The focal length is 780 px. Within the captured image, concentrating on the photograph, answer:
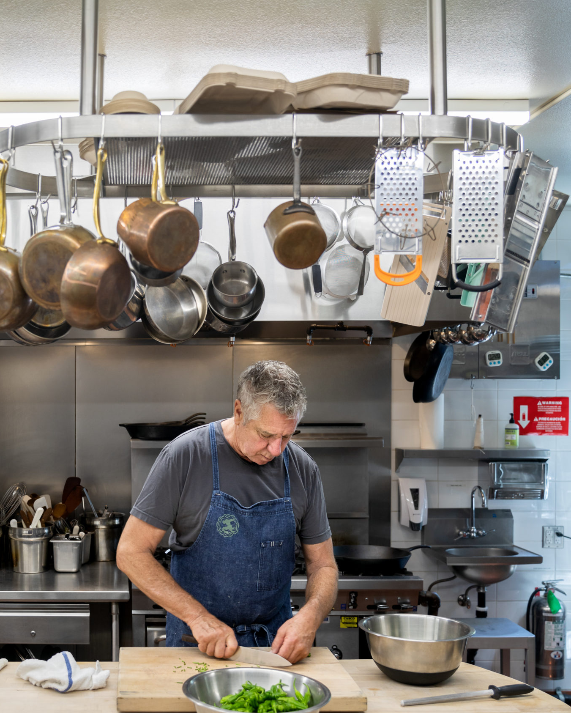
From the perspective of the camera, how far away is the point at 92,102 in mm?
2158

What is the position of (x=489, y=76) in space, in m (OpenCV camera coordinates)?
(0.89, -1.23, 3.43)

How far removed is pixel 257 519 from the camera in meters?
2.47

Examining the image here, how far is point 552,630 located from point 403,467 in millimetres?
1291

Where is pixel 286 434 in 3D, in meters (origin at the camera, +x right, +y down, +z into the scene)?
(0.00, 0.24, 2.35)

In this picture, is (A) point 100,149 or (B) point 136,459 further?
(B) point 136,459

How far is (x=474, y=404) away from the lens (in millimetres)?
4742

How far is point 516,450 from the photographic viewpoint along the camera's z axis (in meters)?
4.63

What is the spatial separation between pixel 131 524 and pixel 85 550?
68.7 inches

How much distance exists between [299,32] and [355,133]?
1217 mm

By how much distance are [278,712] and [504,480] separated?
130 inches

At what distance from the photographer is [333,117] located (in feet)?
6.44

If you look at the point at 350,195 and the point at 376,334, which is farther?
the point at 376,334

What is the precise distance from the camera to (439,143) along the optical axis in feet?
12.5

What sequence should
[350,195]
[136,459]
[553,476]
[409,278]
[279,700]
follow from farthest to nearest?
[553,476]
[136,459]
[350,195]
[409,278]
[279,700]

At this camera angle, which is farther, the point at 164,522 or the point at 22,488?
the point at 22,488

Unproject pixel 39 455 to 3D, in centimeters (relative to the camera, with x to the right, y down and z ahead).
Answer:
(-141, 57, 440)

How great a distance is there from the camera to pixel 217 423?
2.59m

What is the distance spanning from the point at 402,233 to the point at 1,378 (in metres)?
3.13

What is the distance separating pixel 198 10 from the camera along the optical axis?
278cm

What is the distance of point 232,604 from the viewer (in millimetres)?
2436

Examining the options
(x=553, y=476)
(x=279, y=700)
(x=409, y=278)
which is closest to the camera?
(x=279, y=700)

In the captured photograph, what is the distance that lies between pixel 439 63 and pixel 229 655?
5.71 ft
